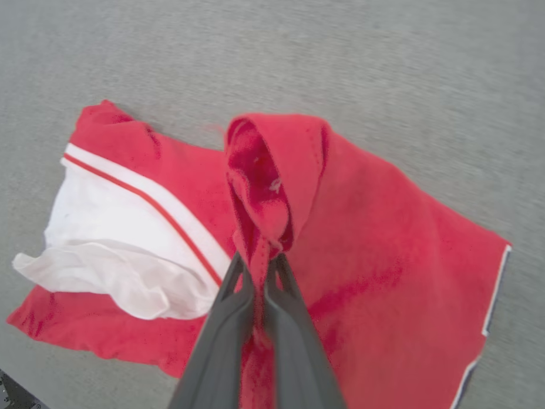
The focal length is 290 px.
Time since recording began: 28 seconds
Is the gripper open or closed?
The gripper is closed.
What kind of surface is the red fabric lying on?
A plain grey surface
Of the garment at pixel <381, 227> and the surface at <46, 385>, which sits deeper in the scene?
surface at <46, 385>
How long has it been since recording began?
28 seconds
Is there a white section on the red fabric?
Yes, there is a white section on the red fabric.
how far is it the surface at <393, 321> to the garment at pixel <381, 227>
Report lengths in centimetres. Digits only.
4.8
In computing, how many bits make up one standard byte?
Eight bits
